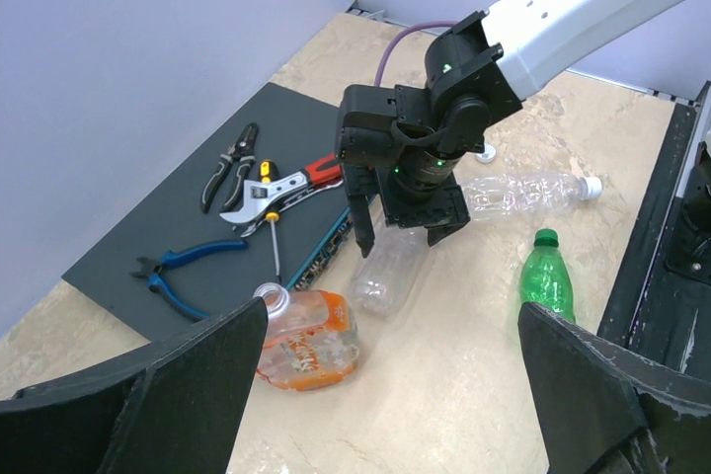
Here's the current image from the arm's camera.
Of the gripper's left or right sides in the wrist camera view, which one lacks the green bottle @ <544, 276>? Left
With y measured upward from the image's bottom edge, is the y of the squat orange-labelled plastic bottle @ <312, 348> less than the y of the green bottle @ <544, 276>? Yes
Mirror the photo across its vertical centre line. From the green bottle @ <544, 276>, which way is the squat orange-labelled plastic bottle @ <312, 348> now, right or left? Right
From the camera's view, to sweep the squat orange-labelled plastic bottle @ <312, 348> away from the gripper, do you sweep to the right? No
